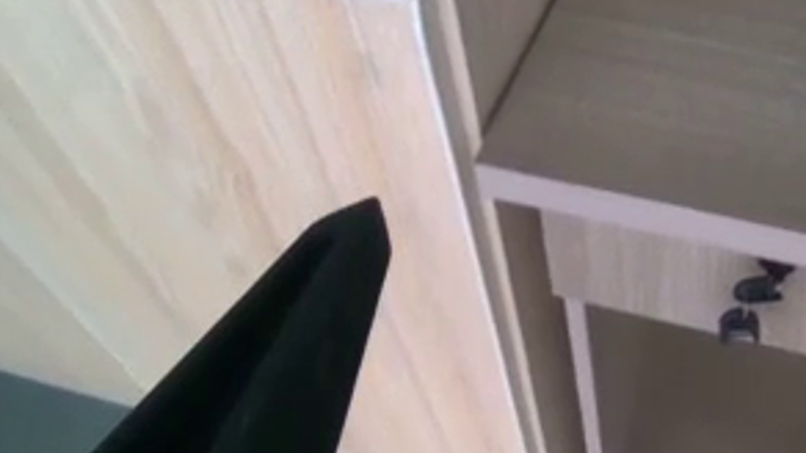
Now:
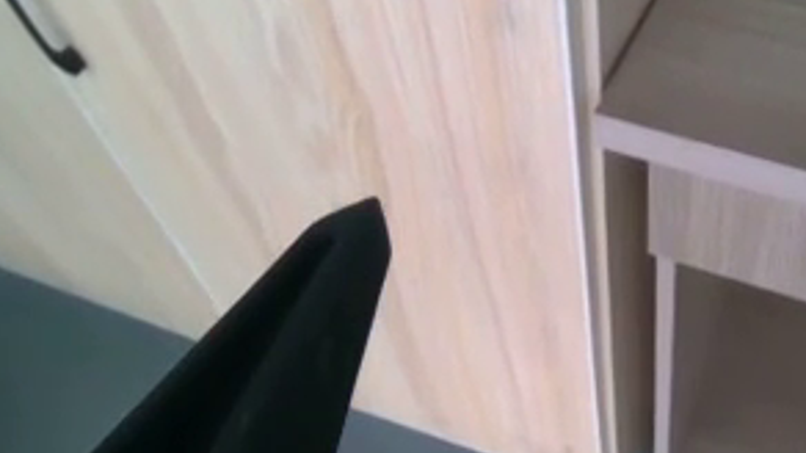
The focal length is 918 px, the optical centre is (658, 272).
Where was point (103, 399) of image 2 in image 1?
out of view
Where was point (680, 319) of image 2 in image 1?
[597, 356]
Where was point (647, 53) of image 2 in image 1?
[528, 92]
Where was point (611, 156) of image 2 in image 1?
[500, 203]
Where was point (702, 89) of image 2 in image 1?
[586, 129]
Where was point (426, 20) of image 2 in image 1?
[289, 77]
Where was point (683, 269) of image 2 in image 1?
[592, 308]
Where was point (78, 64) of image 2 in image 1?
out of view
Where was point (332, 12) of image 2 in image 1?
[191, 73]
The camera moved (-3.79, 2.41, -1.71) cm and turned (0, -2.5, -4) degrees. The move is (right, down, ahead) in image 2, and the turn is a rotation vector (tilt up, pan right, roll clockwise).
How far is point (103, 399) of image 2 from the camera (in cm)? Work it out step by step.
Match in image 1: out of view, so can't triangulate
Depth ≈ 118.4 cm
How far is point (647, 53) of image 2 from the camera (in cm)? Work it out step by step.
Match in image 1: (528, 92)
Lens distortion: small
Without the rotation = (528, 92) rotated by (0, 2.5, 4) degrees = (581, 86)
Disparity in x = 581 - 647 = -66 px
Pixels from centre = 581 - 658 = -77 px
Depth = (focal length * move right - pixels from centre * move ahead) / disparity = (918 * (-3.79) - (-77) * (-1.71)) / (-66) = (-3479.22 - 131.67) / (-66) = -3610.89 / (-66) = 54.7 cm
